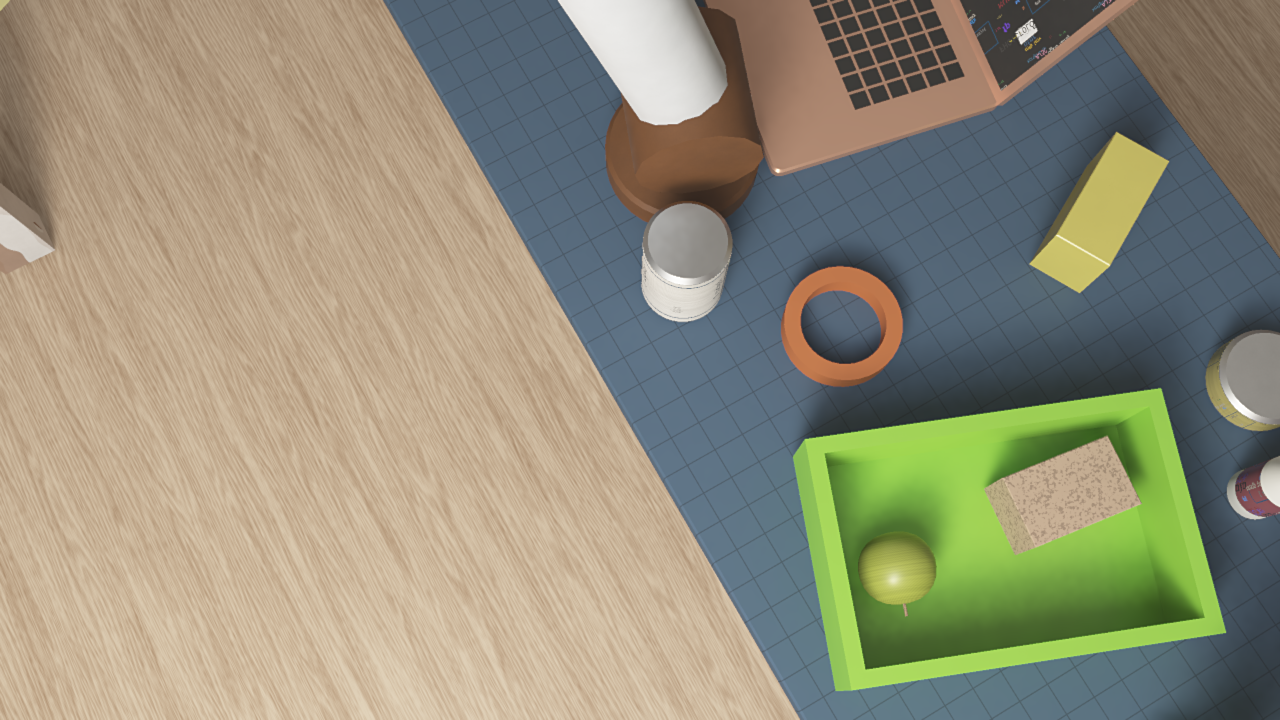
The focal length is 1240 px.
Checking: how far is the box at (1061, 495) from my camera right now?
A. 101.4 cm
B. 205.5 cm
A. 101.4 cm
i need the depth for the can at (685, 260)
A. 46.4 cm
B. 220.8 cm
C. 482.0 cm
D. 101.2 cm
D. 101.2 cm
Can you tell how far the surface at (1077, 250) is from the camera?
A. 165.7 cm
B. 106.2 cm
B. 106.2 cm
